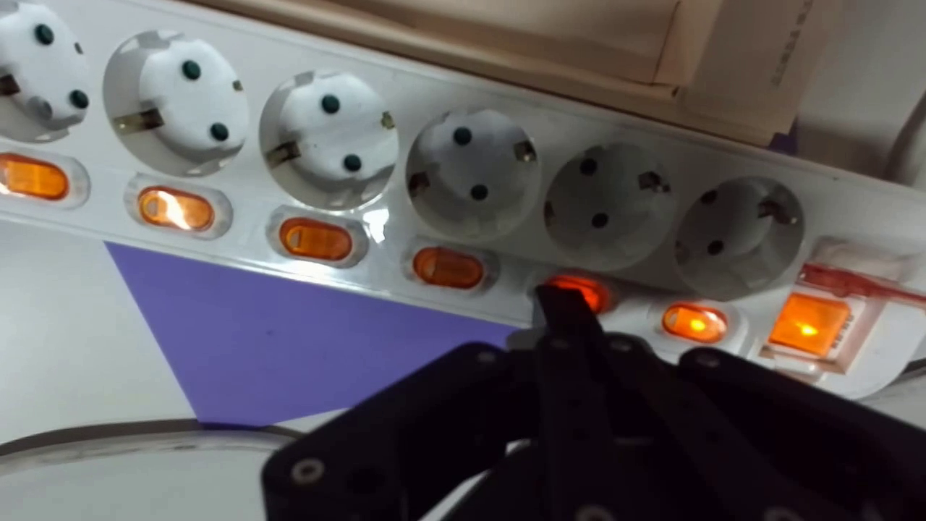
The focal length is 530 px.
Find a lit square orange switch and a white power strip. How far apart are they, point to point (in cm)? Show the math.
Lit square orange switch: at (809, 324), depth ≈ 17.7 cm
White power strip: at (395, 235), depth ≈ 16.5 cm
Gap across the image ≈ 14.0 cm
Depth gap = 17.7 − 16.5 = 1.2 cm
Straight-line distance = √(gap across the image² + depth gap²) = √(14.0² + 1.2²) = 14.1 cm
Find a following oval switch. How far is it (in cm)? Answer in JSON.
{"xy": [588, 291], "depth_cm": 17.0}
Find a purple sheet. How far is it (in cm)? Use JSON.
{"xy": [304, 346], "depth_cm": 22.1}
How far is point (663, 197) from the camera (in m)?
0.163
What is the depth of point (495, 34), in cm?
17.4
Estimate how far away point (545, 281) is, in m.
0.171
